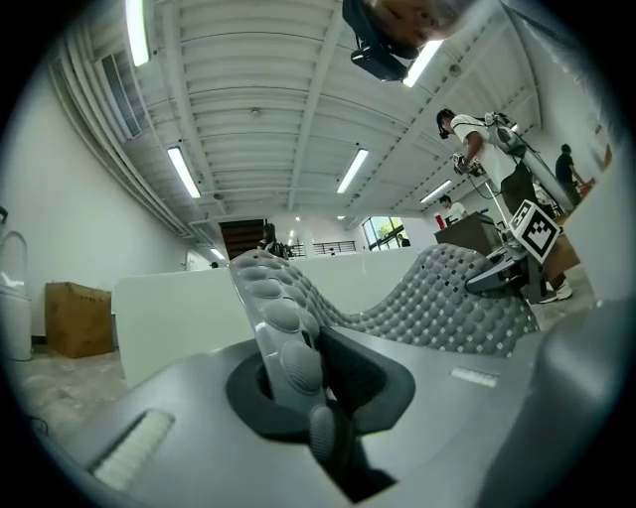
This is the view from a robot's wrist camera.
Which has the larger distance to the camera, the surface at (208, 174) or the surface at (252, 211)? Reply in plain English. Answer: I'd go with the surface at (252, 211).
Find the distance between the surface at (334, 289) and the camera. No need to be exact. Reply in plain English. Answer: I'd say 2 feet.
In this picture, how far from the camera is the surface at (366, 168)? No need to be exact. Reply in plain English. Answer: 10 feet or so.
How far does the surface at (193, 208) lie from the point of view of this shot? No need to be exact. Reply in plain English. Answer: Roughly 9 feet.
Find the distance between the surface at (425, 144) and the camera. No need to be exact. Reply in plain English. Answer: Roughly 8 feet from the viewpoint.
What's the z-distance of the surface at (397, 162) from the camera? No need to be exact. Reply in plain English. Answer: Looks like 9 feet.
Can you measure the surface at (193, 208) to the surface at (252, 211)? No need to be exact. Reply in plain English. Answer: I get 5 feet.
